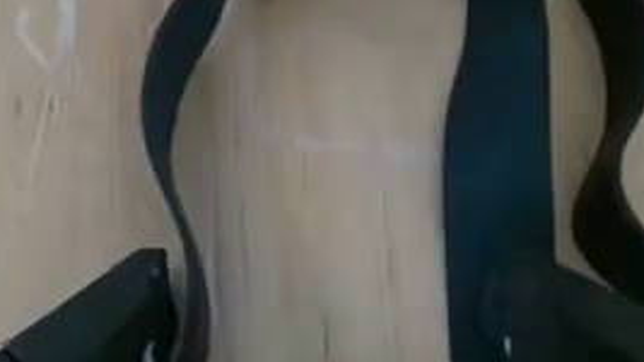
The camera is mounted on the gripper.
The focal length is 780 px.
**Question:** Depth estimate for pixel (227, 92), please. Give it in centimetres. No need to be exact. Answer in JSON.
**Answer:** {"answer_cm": 12}

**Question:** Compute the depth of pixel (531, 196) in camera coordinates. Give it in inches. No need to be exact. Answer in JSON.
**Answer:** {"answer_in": 4}

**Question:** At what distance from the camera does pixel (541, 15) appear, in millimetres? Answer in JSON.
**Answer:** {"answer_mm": 122}

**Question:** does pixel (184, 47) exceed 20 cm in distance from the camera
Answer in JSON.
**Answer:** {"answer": false}

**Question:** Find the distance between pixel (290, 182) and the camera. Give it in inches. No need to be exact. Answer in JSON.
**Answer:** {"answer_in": 4}

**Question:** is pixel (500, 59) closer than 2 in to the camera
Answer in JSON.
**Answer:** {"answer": false}

